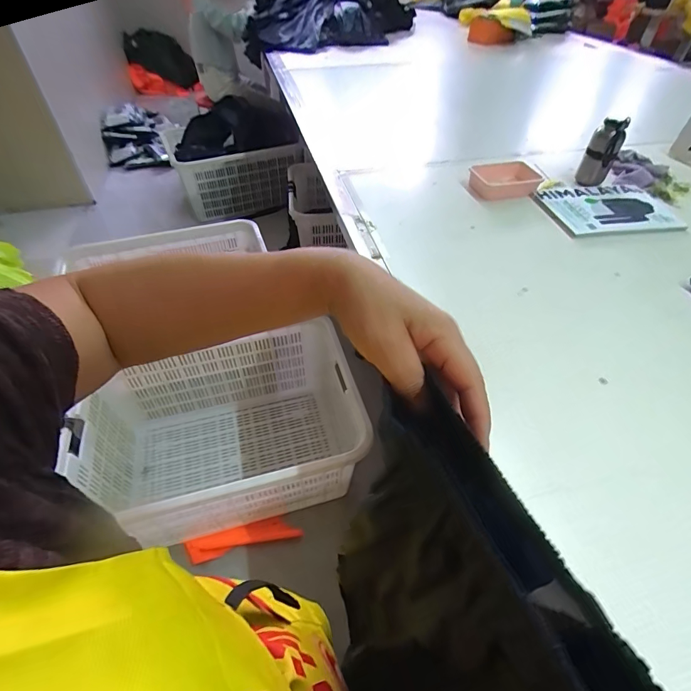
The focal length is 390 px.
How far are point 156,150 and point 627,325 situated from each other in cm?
258.7

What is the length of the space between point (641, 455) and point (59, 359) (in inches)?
27.26

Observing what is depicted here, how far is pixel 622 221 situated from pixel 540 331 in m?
0.493

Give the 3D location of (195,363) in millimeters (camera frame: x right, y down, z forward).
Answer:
(-504, 62, 1300)

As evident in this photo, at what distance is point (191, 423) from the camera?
1414 mm

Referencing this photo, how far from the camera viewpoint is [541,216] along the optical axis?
968mm

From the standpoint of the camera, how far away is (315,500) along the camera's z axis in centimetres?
125.4

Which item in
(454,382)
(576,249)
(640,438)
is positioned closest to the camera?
(454,382)

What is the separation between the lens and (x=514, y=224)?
37.88 inches

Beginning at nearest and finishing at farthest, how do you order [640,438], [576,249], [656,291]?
[640,438] → [656,291] → [576,249]

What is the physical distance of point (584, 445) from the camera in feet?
1.873

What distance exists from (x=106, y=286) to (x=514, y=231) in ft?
2.997

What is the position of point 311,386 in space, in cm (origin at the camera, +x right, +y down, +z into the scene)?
(-13.2, 16.1, 151.8)

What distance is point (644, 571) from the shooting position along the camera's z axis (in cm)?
46.0

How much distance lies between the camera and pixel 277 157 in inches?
92.15

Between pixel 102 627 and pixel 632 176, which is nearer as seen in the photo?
pixel 102 627

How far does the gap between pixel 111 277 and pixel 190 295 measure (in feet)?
0.184

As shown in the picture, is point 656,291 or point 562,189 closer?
point 656,291

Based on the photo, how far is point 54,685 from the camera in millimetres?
141

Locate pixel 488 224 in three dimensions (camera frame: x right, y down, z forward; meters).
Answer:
(0.360, -0.306, 0.978)

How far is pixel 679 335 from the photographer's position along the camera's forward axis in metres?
0.711

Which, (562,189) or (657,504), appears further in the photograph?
(562,189)

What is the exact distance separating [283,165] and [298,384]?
5.305ft
